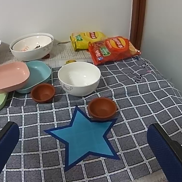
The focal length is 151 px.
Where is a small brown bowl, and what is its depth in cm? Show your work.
Position in the image: (101, 107)
Edges: (87, 110), (117, 107)
Span in pixels = sqrt((117 - 87)^2 + (110 - 107)^2) = 30 px
Physical span ≈ 7.4 cm
Depth = focal length * physical span / span in pixels = 151 * 7.4 / 30 = 37.2 cm
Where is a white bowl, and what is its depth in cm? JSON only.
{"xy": [79, 79], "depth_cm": 47.1}
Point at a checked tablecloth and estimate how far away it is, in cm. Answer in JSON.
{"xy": [153, 99], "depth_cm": 41.2}
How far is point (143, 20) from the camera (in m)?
0.71
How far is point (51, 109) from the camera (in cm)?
39.2
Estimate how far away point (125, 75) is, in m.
0.50
